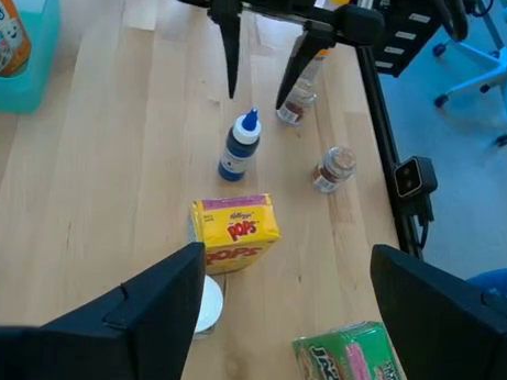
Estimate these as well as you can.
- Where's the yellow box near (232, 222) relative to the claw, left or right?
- Left
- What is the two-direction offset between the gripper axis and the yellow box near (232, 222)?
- Left 28 mm, then down 61 mm
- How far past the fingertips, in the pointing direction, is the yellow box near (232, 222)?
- About 164 mm
